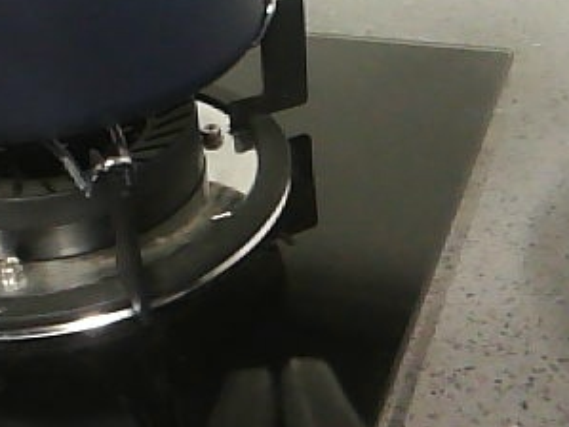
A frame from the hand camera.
How far is pixel (120,176) from me, looking through this camera? [m] Format: JSON -> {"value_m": 0.278}
Estimate how far from the lens pixel (450,281) is. [m] Format: JSON -> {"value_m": 0.325}
How far does pixel (554,334) lie from the point of view of this shot? [m] Format: JSON -> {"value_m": 0.299}
If you measured straight from pixel (450,281) to pixel (198,48) with a ruler, what would you get? [m] Format: JSON -> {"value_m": 0.118}
